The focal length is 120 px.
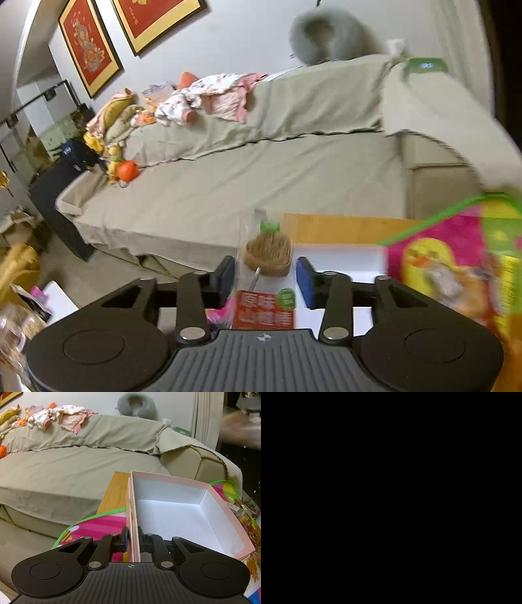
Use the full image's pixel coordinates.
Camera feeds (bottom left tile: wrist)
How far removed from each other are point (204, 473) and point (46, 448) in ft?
3.868

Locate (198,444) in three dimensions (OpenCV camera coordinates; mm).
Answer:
(293, -242, 434)

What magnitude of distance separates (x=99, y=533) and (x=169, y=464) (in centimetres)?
59.7

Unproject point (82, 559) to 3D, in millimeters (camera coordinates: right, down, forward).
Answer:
(-31, 39, 68)

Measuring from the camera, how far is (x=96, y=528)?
0.194 metres

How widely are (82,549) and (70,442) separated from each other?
3.397ft

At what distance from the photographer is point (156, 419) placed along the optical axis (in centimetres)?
95.2

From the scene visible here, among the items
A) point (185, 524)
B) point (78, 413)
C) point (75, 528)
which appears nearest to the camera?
point (75, 528)

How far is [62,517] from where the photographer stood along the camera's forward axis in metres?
0.482

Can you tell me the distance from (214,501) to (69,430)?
104.9cm

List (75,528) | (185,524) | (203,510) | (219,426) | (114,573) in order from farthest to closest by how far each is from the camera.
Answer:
(219,426) > (203,510) > (185,524) > (75,528) > (114,573)

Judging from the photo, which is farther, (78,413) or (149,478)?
(78,413)

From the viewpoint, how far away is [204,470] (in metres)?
0.372

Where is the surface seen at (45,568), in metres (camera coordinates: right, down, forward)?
(-0.046, 0.038, 0.046)

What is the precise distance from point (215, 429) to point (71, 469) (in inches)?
35.69

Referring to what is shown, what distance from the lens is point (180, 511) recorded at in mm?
249

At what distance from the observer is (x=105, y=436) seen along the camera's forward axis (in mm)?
842

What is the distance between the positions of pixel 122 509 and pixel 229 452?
921 mm

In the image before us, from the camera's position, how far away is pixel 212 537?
0.646ft

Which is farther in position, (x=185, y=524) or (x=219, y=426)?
(x=219, y=426)

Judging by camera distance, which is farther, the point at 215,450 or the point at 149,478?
the point at 215,450

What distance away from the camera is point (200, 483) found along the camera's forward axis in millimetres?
244

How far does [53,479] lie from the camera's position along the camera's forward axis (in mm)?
454
